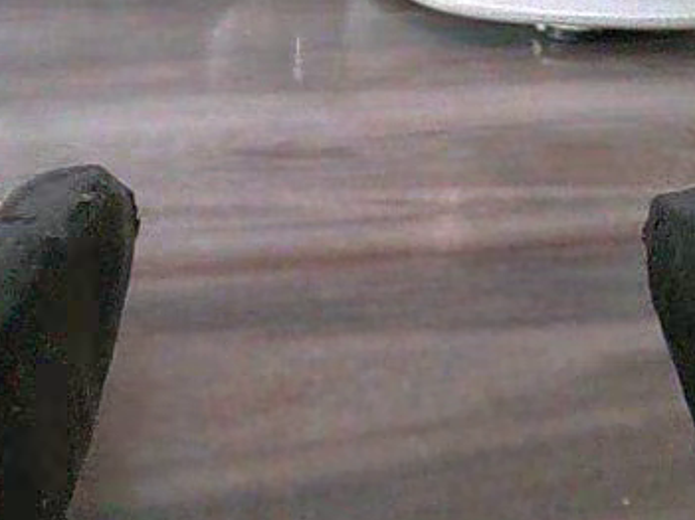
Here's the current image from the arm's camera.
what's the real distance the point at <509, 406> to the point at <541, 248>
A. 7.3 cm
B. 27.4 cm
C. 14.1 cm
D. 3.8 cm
A
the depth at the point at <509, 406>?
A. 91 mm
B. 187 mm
B
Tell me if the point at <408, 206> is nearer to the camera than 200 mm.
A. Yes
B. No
B
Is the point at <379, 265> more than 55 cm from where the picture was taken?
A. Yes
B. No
B
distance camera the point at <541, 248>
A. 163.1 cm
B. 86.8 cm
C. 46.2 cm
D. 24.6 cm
D
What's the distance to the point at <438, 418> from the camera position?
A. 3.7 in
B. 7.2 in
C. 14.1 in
B
